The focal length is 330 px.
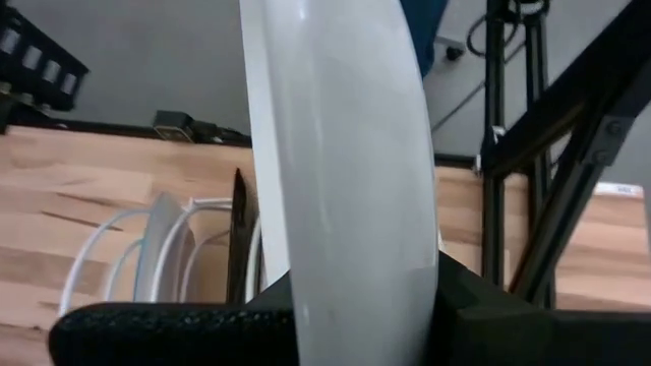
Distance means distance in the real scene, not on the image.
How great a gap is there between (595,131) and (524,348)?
24.7cm

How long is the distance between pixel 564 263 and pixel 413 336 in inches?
17.10

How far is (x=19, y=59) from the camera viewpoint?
650 mm

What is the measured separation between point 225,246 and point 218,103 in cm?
110.7

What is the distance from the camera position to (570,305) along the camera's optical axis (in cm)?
38.2

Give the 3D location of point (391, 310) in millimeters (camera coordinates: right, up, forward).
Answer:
(11, -22, 58)

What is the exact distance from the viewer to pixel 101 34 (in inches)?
62.47

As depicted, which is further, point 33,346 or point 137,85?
point 137,85

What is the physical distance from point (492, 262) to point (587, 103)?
0.218 meters

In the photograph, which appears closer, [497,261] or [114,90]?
[497,261]

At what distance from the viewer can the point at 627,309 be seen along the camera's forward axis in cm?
37.5

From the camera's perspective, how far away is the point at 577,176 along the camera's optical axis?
23.8 cm

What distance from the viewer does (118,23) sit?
159.6 cm

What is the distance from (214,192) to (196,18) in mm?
1428

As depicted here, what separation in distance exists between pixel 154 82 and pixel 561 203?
1623mm

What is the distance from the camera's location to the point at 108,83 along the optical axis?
1.491 metres

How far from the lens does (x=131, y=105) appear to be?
1446mm

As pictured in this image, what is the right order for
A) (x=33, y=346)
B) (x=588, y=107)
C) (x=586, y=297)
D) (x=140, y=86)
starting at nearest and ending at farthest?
(x=588, y=107), (x=586, y=297), (x=33, y=346), (x=140, y=86)

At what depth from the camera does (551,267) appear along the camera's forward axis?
0.279 meters

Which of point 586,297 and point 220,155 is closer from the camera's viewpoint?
point 586,297

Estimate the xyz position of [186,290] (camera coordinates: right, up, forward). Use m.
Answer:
(-0.180, -0.132, 0.416)

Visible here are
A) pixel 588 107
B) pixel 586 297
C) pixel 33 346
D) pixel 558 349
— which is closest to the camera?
pixel 558 349

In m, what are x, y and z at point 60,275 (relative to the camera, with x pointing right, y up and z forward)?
(-0.373, -0.123, 0.453)
